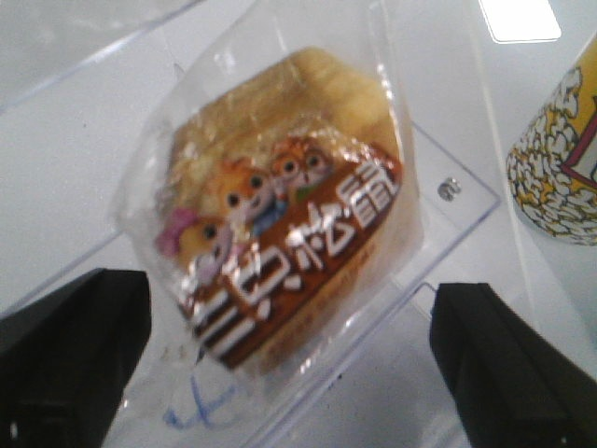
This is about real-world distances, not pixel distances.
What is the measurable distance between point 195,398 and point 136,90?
0.212 meters

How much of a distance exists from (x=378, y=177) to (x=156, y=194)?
60 mm

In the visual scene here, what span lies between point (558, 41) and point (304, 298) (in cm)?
37.1

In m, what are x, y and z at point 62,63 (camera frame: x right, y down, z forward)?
(-0.174, -0.103, 0.338)

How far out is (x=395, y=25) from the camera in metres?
0.377

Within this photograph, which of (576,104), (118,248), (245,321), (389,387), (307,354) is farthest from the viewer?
(118,248)

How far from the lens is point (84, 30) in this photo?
1.156 ft

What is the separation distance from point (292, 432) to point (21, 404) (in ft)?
0.660

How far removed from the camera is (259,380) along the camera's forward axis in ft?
0.389

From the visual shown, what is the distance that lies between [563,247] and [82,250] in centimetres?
30.0

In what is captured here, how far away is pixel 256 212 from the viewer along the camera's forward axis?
11.0cm

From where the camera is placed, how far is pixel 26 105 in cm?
31.9

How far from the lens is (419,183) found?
0.315 metres

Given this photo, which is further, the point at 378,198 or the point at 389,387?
the point at 389,387

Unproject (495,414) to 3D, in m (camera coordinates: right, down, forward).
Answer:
(0.032, 0.034, 0.075)

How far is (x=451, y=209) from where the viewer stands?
0.305 metres

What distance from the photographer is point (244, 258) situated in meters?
0.108

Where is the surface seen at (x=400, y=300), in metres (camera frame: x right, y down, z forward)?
(0.061, 0.058, 0.276)

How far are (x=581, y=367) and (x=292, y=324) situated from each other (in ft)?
0.766

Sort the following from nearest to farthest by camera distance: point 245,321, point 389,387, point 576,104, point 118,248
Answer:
point 245,321, point 576,104, point 389,387, point 118,248

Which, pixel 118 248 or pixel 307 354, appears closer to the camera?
pixel 307 354

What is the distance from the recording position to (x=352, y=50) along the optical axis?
363 millimetres

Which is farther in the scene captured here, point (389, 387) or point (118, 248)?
point (118, 248)
